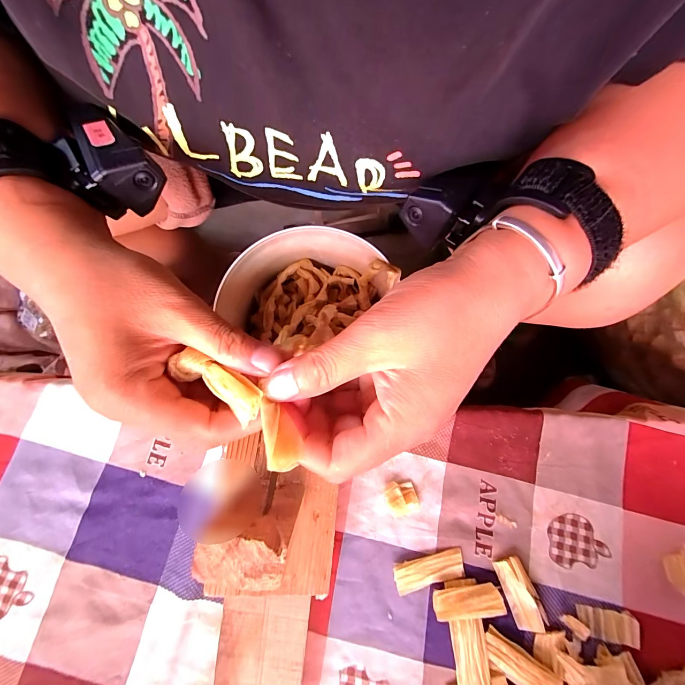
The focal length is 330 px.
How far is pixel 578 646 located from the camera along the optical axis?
255 mm

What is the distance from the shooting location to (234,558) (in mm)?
148

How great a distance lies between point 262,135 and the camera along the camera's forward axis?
20.5 centimetres

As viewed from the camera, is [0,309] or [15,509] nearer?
[15,509]

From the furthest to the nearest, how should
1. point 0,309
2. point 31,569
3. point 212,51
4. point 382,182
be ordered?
point 0,309, point 31,569, point 382,182, point 212,51

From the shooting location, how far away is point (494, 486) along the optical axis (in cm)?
28.1

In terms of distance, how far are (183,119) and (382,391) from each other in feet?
0.635

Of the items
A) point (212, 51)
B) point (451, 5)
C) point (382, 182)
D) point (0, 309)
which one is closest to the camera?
point (451, 5)

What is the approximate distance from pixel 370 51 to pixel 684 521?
42.2 cm

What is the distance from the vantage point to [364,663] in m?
0.250

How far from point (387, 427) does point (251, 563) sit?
88 mm

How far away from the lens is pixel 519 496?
0.914 feet

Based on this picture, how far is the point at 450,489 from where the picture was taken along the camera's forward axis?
0.279m

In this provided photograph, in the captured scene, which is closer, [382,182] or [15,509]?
[382,182]

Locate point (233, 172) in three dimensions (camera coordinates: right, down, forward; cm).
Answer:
(-7.7, -12.1, 23.2)

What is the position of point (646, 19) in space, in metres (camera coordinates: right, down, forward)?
(0.124, -0.132, 0.133)

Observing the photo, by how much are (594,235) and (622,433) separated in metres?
0.231

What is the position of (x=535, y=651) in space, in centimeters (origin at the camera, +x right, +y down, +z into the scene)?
(15.0, 24.0, 25.4)

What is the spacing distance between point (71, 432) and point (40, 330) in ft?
1.100

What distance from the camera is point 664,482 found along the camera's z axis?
0.927 ft

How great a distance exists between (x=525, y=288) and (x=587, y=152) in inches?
3.25

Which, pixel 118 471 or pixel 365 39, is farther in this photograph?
pixel 118 471

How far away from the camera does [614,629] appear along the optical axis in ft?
0.847
